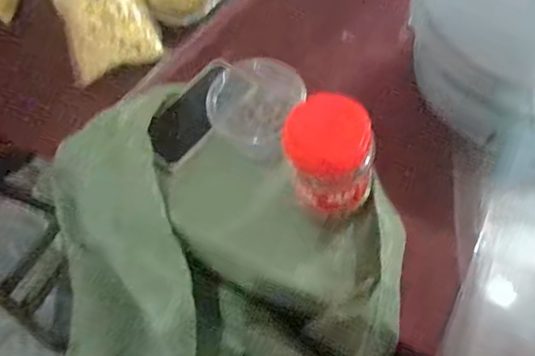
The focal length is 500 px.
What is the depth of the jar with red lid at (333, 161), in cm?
54.1
